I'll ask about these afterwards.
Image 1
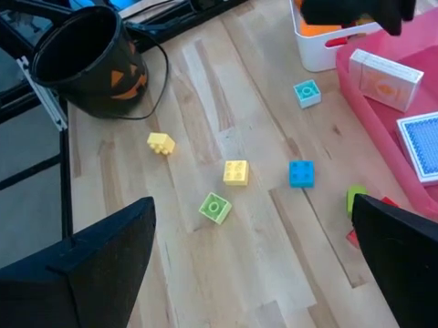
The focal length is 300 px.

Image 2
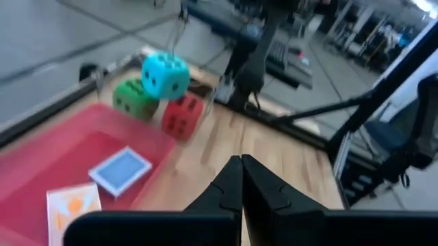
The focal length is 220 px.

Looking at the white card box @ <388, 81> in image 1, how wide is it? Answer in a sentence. The width of the white card box @ <388, 81> in image 1 is 2.4 inches.
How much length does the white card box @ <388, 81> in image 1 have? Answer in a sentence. The true length of the white card box @ <388, 81> in image 1, not its pixel size, is 3.6 inches.
